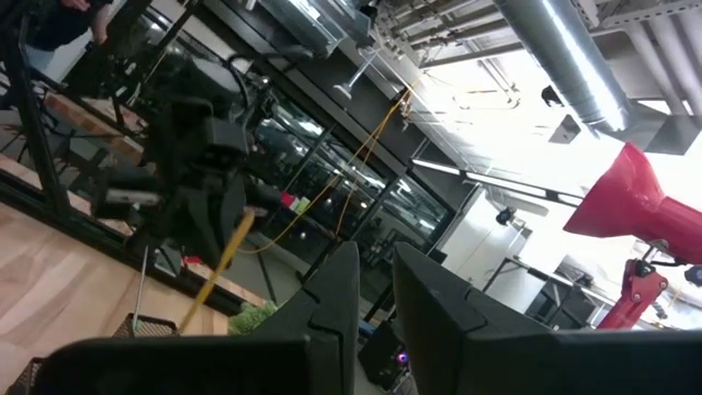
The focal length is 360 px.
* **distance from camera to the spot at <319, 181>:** 179 in.
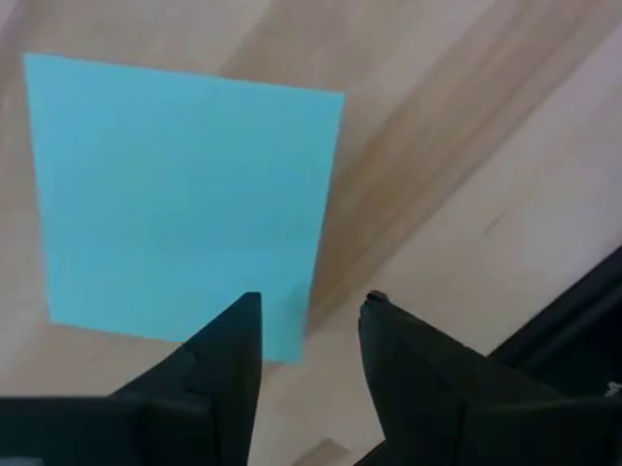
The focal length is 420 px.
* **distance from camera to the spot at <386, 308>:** 4 in.
